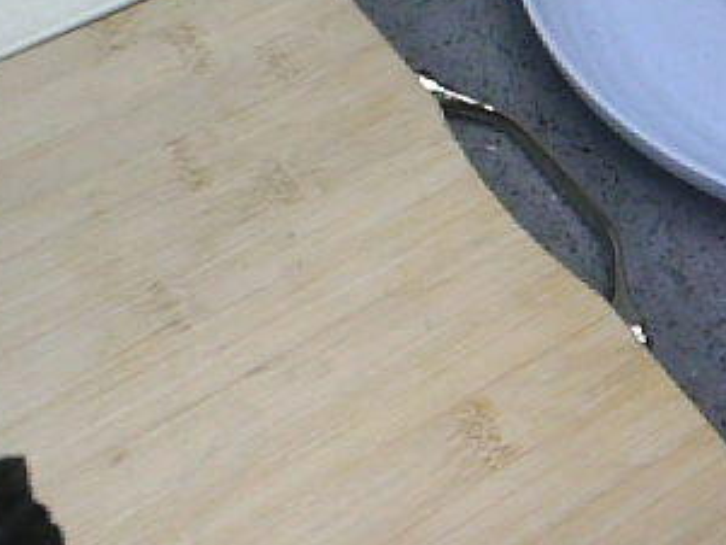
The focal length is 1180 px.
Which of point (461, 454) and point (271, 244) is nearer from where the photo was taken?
point (461, 454)

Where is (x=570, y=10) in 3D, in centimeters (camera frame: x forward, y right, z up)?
(36.6, 6.5, 8.2)

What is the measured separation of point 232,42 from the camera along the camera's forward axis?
0.359 meters

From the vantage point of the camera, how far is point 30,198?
0.332m

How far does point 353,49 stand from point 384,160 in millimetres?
43

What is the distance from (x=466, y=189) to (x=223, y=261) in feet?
0.224

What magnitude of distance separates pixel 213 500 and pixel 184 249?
0.235 ft

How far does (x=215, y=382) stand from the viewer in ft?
0.977

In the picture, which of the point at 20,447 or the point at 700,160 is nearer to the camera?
the point at 20,447

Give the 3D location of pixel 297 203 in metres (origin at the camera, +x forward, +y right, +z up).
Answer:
(0.326, -0.017, 0.019)

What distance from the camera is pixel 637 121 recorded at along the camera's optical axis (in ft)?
1.118

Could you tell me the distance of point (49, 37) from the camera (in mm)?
366

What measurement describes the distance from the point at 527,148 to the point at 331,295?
80 mm

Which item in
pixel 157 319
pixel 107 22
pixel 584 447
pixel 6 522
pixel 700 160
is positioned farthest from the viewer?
pixel 107 22

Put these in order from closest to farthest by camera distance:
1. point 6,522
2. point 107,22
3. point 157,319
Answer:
point 6,522 → point 157,319 → point 107,22

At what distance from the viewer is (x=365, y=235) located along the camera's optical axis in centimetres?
31.9

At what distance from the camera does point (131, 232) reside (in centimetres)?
32.4

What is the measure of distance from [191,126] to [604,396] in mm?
140

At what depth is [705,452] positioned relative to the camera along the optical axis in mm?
277

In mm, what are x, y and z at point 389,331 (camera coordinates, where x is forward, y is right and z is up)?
(302, 7, -15)

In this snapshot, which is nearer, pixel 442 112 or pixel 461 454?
pixel 461 454

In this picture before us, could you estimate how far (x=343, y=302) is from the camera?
1.009 ft

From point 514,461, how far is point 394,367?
0.128 feet
